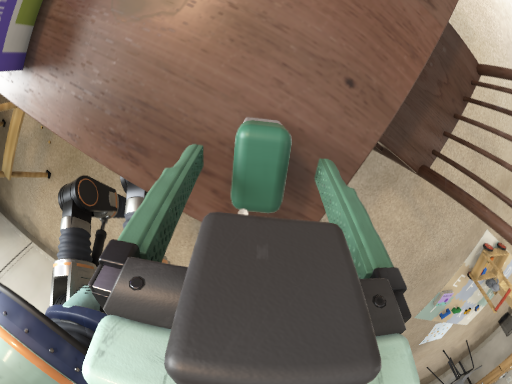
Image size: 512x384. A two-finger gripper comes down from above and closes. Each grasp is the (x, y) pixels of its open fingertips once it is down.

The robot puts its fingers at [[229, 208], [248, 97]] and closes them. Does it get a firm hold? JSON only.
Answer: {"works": true}

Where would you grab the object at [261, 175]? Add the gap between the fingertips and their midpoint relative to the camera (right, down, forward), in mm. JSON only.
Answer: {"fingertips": [[220, 157], [298, 163]], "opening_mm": 58, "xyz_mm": [3, -24, 177]}

